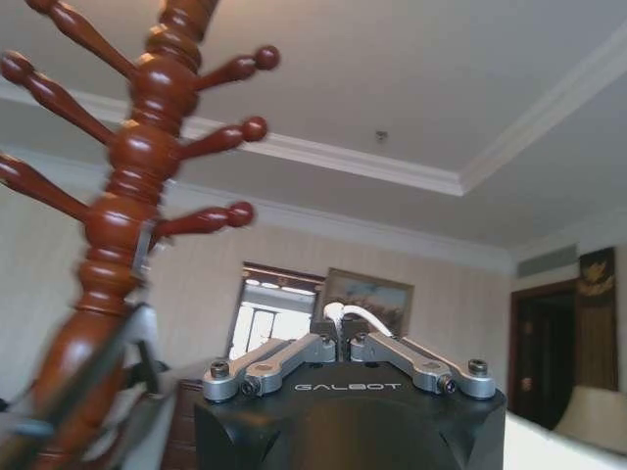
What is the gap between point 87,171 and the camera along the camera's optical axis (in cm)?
352.8

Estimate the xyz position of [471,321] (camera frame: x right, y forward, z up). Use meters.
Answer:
(1.465, 3.614, -0.766)

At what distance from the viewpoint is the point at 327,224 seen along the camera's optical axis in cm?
366.6

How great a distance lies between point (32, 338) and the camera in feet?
10.064

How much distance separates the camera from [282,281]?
348.6 cm

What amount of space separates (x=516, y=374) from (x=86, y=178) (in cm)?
425.9

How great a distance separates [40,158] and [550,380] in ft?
16.001

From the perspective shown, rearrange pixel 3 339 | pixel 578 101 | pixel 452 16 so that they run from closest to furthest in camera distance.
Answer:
pixel 452 16 → pixel 578 101 → pixel 3 339

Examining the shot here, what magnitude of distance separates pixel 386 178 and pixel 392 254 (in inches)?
43.46

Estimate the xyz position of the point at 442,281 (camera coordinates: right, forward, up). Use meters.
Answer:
(1.207, 3.678, -0.394)

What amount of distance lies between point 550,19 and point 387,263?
7.961ft

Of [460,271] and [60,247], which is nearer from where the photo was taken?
[60,247]

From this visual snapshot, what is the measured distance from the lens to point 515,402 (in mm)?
3321

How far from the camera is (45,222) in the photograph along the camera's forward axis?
131.40 inches

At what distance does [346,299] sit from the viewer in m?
3.530

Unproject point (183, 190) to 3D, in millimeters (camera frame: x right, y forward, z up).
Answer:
(-1212, 3540, 457)

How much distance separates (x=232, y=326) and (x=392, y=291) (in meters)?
1.470

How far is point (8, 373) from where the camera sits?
9.896 ft

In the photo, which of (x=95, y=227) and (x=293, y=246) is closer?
(x=95, y=227)

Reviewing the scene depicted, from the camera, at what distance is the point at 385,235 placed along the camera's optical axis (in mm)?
3712

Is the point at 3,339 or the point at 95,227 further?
the point at 3,339

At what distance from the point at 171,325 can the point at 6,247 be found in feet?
5.114

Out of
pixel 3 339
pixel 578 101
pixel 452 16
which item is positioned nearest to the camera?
pixel 452 16
